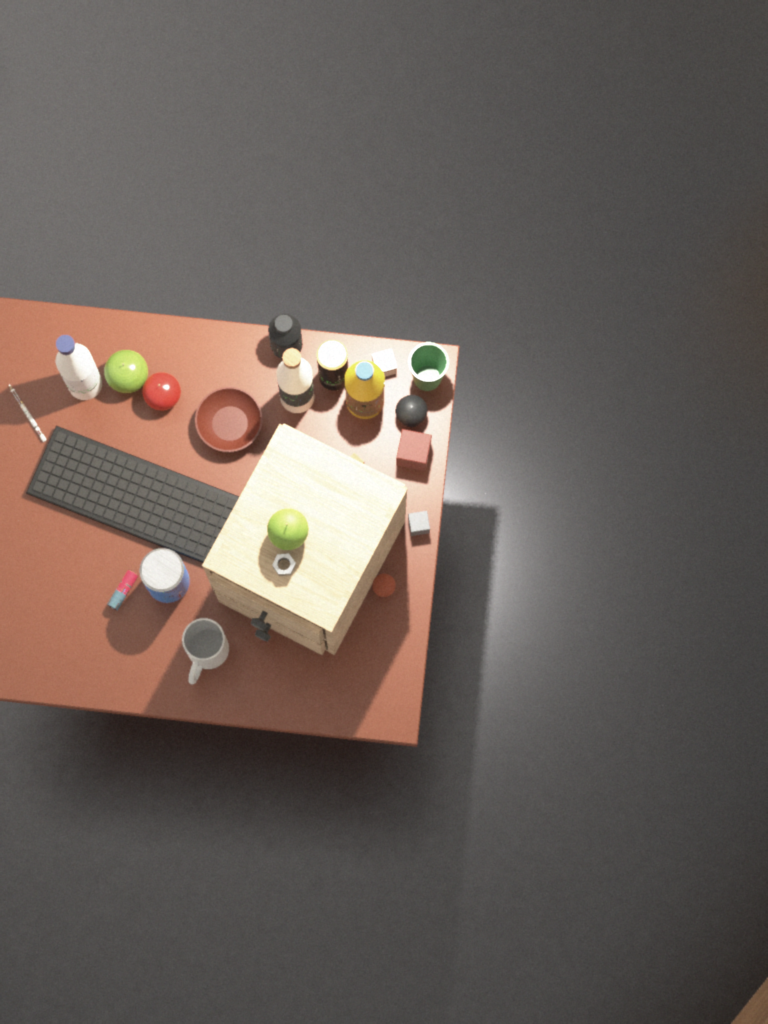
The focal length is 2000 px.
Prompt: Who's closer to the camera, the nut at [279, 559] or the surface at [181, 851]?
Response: The nut at [279, 559] is in front.

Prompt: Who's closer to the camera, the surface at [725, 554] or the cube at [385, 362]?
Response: The cube at [385, 362] is in front.

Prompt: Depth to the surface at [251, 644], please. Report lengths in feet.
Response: 11.2 ft, roughly.

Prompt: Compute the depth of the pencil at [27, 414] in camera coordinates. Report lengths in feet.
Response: The depth is 11.4 ft.

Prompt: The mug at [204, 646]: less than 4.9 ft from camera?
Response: No

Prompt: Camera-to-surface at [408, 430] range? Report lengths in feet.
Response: The surface at [408, 430] sits about 11.3 ft away.

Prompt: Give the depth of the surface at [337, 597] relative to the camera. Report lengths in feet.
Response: About 10.4 ft.

